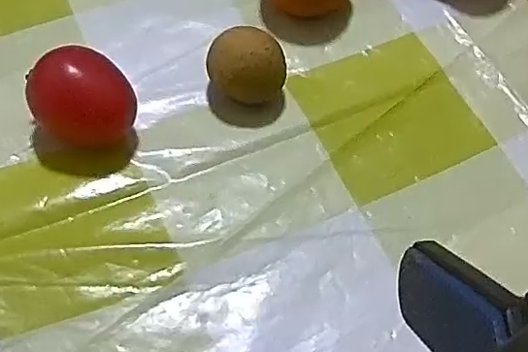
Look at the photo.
If this image were projected onto a thin screen and watched from behind the screen, would the red tomato seen at 78,94 appear to the left or right of the small tan round fruit seen at 246,64?
Options: right | left
right
If sunlight bounced off a mirror at the red tomato seen at 78,94 and landed on the small tan round fruit seen at 246,64, which way in the frame would the reflected light travel, left or right?
Options: right | left
right
